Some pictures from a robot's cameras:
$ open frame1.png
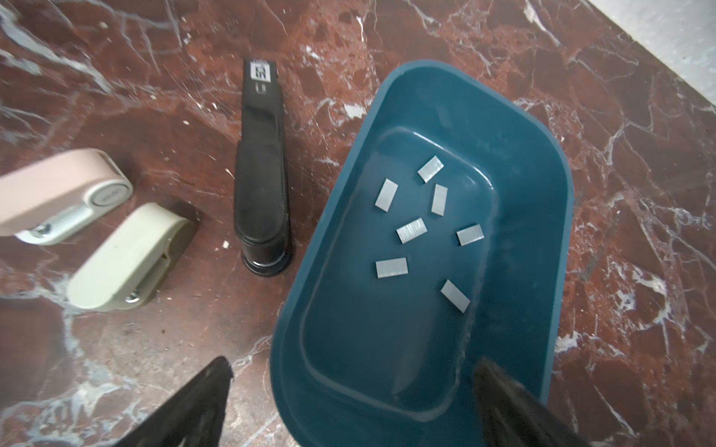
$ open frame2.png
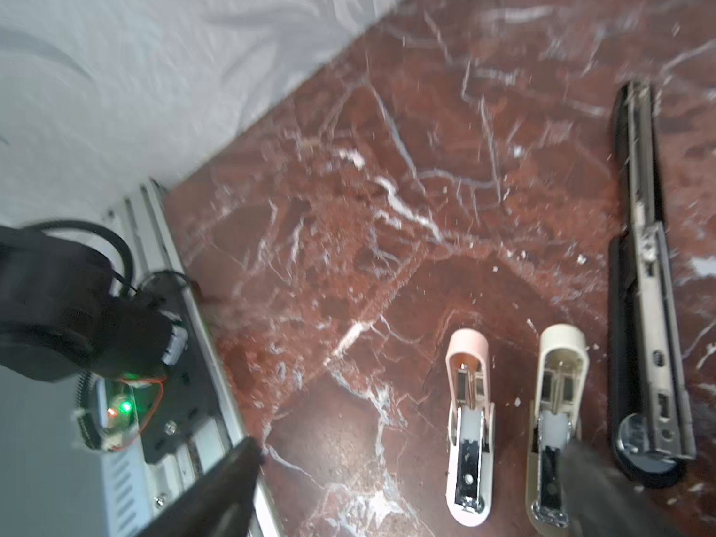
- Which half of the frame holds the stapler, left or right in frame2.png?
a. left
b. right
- b
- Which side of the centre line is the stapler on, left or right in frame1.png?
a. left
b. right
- a
